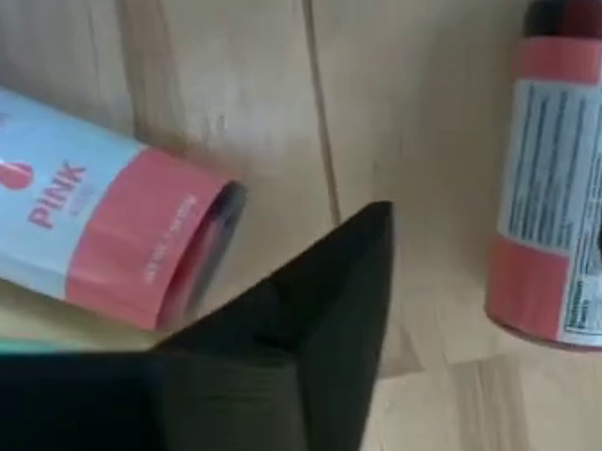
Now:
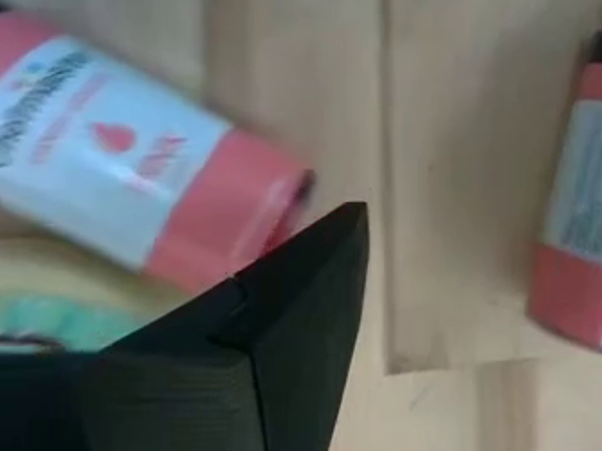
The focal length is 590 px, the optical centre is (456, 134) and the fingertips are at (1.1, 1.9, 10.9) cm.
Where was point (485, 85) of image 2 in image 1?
[422, 73]
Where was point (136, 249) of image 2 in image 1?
[53, 282]
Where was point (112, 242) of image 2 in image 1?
[28, 277]
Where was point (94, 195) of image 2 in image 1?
[1, 233]
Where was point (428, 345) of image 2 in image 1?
[397, 347]
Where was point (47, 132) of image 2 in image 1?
out of view
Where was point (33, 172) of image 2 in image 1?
out of view
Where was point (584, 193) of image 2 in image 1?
[524, 177]
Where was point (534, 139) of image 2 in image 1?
[483, 123]
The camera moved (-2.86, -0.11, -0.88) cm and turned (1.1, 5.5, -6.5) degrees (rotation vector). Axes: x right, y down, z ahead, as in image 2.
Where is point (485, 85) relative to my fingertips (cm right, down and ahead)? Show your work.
In image 1: (422, 73)
Lens distortion: small
With the camera's turn undone = (422, 73) rotated by (-1.1, -5.5, 6.5) degrees = (371, 77)
Shift in x = 371 - 485 = -114 px
Pixels from centre = 371 - 456 = -85 px
Depth = (focal length * move right - pixels from centre * move ahead) / shift = (590 * (-2.86) - (-85) * (-0.88)) / (-114) = (-1687.4 - 74.8) / (-114) = -1762.2 / (-114) = 15.5 cm
Right of the camera = (x - centre x) * depth / focal length = (485 - 456) * 15.5 / 590 = 0.8 cm
Down from the camera = (y - centre y) * depth / focal length = (85 - 134) * 15.5 / 590 = -1.3 cm
From the fingertips = (right, down, depth) - fingertips = (0.8, -1.3, 15.5) - (1.1, 1.9, 10.9) = (-0.3, -3.2, 4.6) cm
Between the fingers? no
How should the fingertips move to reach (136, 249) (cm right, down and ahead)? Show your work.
In image 1: (53, 282)
Lens distortion: small
With the camera's turn undone = (53, 282) rotated by (-1.1, -5.5, 6.5) degrees = (-55, 252)
Shift in x = -55 - 136 = -191 px
Pixels from centre = -55 - 456 = -511 px
Depth = (focal length * move right - pixels from centre * move ahead) / shift = (590 * (-2.86) - (-511) * (-0.88)) / (-191) = (-1687.4 - 449.68) / (-191) = -2137.08 / (-191) = 11.2 cm
Right of the camera = (x - centre x) * depth / focal length = (136 - 456) * 11.2 / 590 = -6.1 cm
Down from the camera = (y - centre y) * depth / focal length = (249 - 134) * 11.2 / 590 = 2.2 cm
From the fingertips = (right, down, depth) - fingertips = (-6.1, 2.2, 11.2) - (1.1, 1.9, 10.9) = (-7.2, 0.3, 0.3) cm
Between the fingers? no
